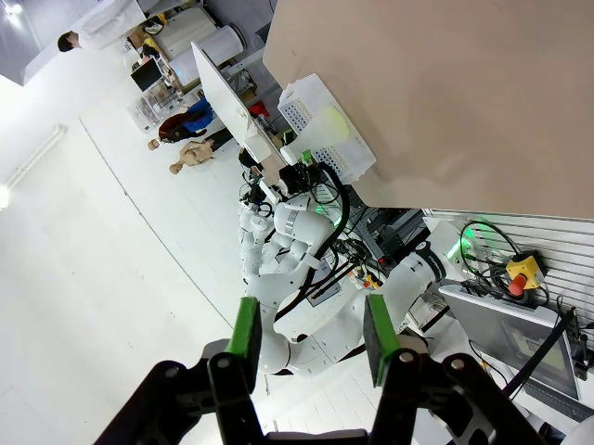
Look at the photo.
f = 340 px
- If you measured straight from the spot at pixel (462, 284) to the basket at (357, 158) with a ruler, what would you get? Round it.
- 58 cm
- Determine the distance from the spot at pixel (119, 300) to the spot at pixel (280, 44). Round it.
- 496 cm
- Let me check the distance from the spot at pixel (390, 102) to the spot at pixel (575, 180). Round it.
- 37 cm
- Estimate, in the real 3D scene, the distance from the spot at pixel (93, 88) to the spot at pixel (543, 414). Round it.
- 574 cm
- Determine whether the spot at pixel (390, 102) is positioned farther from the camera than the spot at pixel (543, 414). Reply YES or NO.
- NO
